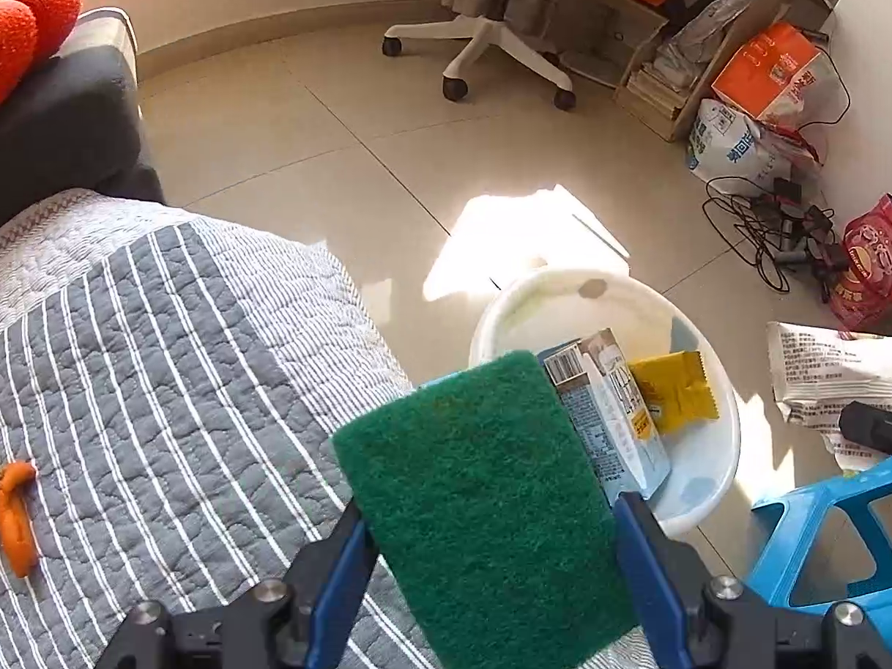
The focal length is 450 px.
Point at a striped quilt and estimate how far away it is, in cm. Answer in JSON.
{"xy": [149, 382], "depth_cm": 21.5}
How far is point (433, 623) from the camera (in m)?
0.096
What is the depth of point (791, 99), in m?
0.815
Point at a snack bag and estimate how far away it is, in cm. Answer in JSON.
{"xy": [838, 382], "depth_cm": 17.0}
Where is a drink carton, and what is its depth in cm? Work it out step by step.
Location: (610, 404)
Opposite edges: (572, 340), (647, 497)
Span in the image = √((647 − 572)² + (497 − 340)²) = 174 px
Actual span ≈ 11.9 cm
Distance = focal length × actual span ÷ span in the image = 450 × 11.9 ÷ 174 = 30.8 cm
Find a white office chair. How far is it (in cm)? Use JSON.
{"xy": [502, 37], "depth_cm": 95.6}
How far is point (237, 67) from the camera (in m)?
0.843
